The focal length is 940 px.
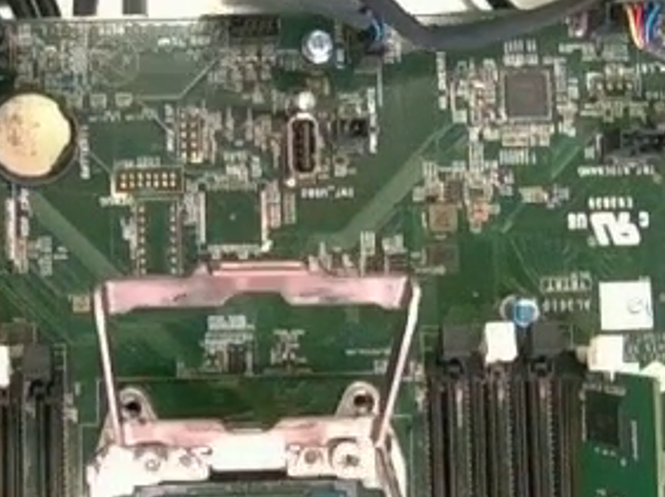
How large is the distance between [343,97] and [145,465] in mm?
101

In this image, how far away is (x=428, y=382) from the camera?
23.1 centimetres

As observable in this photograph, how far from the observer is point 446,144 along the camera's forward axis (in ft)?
0.775

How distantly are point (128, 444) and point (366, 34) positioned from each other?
0.379ft

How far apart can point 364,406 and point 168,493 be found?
0.167 ft

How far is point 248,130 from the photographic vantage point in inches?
9.02

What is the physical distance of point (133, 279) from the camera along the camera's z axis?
0.207 meters

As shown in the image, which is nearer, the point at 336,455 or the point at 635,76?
the point at 336,455

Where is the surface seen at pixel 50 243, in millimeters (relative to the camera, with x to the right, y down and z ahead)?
(-68, -1, 221)

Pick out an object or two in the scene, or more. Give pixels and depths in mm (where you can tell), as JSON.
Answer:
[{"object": "cpu cover", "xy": [253, 288]}, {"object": "green circuit board", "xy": [180, 128], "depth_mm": 227}]

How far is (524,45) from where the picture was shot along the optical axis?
24.0cm

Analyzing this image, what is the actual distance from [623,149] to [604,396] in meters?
0.063

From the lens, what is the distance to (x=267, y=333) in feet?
0.746

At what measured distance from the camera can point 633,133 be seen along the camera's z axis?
0.238 m

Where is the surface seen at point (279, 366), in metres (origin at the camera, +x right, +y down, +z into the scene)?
(-0.013, 0.028, 0.227)

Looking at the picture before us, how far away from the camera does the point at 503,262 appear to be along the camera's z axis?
0.776 feet
